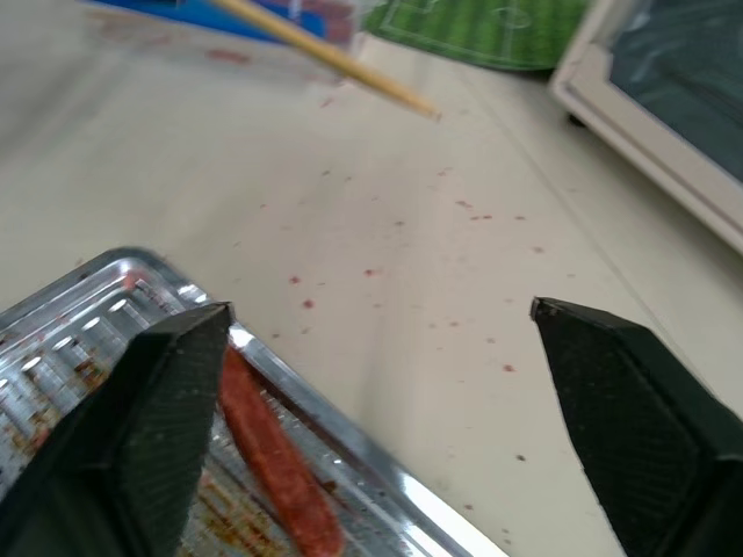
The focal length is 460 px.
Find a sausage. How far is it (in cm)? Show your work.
Position in the image: (267, 449)
Opposite edges: (251, 469), (293, 446)
Size in pixels = √((293 - 251)² + (469 - 446)²) = 48 px
Actual size ≈ 1.7 cm
Distance = focal length · actual size / size in pixels = 460 · 1.7 / 48 = 16.3 cm
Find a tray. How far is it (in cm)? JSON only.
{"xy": [63, 337], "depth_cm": 18.7}
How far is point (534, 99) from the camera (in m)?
0.365
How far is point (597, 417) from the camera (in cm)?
7.7
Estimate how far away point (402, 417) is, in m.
0.194
